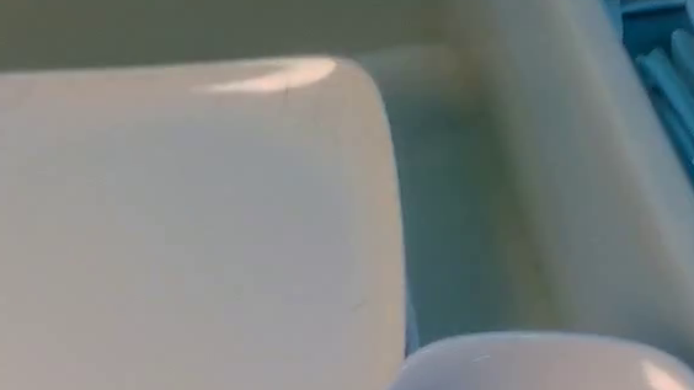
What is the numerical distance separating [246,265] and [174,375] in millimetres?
60

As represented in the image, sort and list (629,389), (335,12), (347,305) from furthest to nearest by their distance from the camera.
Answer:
(335,12), (347,305), (629,389)

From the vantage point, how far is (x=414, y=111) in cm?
65.4

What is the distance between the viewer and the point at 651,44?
66.6 cm

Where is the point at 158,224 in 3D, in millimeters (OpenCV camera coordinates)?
(-85, 13, 525)

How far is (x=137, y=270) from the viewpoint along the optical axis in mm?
511

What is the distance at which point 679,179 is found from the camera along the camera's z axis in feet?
1.423

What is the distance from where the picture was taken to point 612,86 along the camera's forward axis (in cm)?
46.3

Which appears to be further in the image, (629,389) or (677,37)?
(677,37)

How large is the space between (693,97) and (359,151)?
22.1cm

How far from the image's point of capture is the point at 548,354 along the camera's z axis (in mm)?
383

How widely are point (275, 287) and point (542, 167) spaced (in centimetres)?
14.8

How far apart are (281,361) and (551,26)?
0.643 feet

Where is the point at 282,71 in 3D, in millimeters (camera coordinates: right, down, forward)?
(-32, -62, 565)

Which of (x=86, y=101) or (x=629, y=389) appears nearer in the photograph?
(x=629, y=389)

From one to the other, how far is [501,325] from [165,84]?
206 mm

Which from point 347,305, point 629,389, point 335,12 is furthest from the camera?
point 335,12

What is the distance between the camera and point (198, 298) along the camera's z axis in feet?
1.643

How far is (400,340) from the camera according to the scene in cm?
47.6

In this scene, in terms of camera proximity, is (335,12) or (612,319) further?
(335,12)

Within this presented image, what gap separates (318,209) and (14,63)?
221 millimetres

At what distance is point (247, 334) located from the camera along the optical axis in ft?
1.601

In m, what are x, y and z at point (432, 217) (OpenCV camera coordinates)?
(0.046, 0.012, 0.606)
